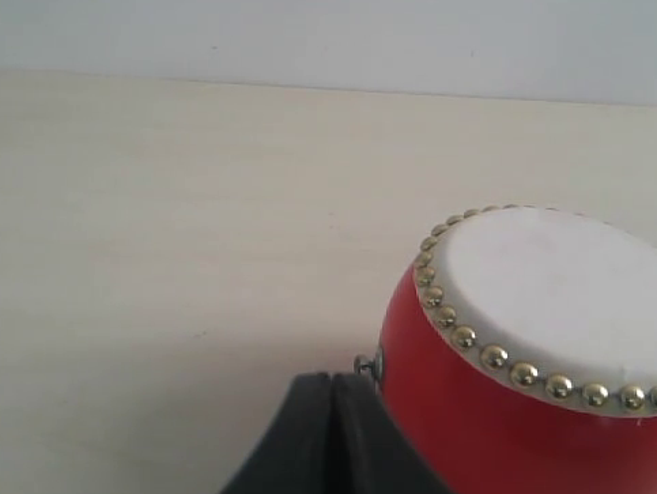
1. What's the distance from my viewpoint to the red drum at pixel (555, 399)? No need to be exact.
Roughly 9 in
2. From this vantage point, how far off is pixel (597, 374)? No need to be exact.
Roughly 9 in
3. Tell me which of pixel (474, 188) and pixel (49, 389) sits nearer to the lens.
Pixel (49, 389)
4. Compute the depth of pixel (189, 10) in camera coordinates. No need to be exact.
Roughly 24 in
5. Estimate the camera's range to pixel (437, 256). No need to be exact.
Roughly 11 in
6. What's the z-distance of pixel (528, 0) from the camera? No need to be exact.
Roughly 25 in
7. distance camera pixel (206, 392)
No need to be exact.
Roughly 13 in
